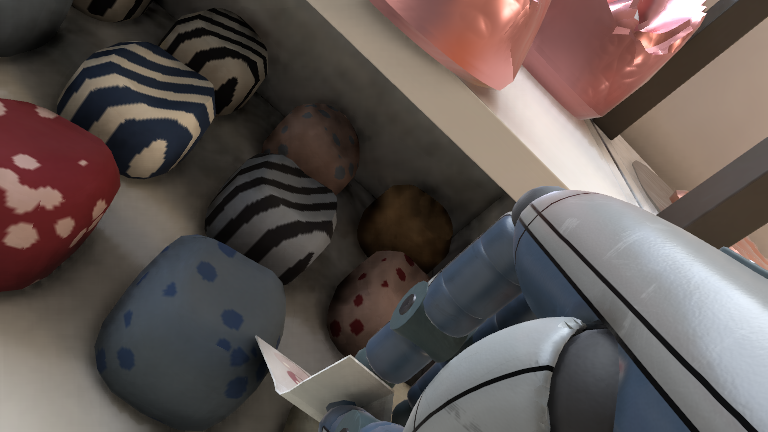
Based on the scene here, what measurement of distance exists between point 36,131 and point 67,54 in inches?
5.50

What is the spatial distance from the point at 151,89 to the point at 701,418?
11.86 inches

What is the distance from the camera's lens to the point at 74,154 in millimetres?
227

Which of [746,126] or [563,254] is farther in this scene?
[746,126]

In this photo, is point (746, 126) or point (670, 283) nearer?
point (670, 283)

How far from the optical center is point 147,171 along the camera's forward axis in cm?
30.9

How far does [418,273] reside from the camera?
0.373 meters

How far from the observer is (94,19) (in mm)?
383

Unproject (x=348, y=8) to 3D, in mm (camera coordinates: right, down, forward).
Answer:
(-15, -87, 243)

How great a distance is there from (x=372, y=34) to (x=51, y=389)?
0.610ft

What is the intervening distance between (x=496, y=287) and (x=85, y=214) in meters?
0.165

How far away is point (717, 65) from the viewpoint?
0.706 meters

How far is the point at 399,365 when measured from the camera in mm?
154

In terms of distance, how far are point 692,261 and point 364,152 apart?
41.9cm

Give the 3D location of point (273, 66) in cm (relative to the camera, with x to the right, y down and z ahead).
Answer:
(-8.9, -12.1, 46.9)

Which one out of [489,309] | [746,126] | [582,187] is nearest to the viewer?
[489,309]

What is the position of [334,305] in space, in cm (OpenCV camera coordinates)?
(-3.0, 5.4, 34.9)

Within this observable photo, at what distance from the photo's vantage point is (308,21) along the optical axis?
0.449 m

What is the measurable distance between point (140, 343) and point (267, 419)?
3.36 inches

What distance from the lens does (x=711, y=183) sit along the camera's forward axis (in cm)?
37.5

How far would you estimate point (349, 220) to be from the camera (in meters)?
0.452

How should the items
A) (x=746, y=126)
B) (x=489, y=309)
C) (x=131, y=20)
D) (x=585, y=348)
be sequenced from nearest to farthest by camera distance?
(x=585, y=348) → (x=489, y=309) → (x=131, y=20) → (x=746, y=126)
